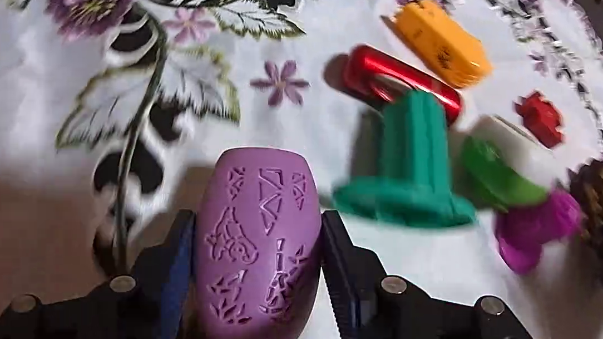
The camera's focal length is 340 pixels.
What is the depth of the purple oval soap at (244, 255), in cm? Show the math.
True span: about 3.9 cm
Endpoints: (193, 255), (320, 255)
Apparent span = 320 - 193 = 127 px
Distance = focal length * true span / apparent span = 340 * 3.9 / 127 = 10.4 cm
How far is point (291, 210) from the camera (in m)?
0.104
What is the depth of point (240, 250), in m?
0.097
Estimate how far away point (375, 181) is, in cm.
12.9
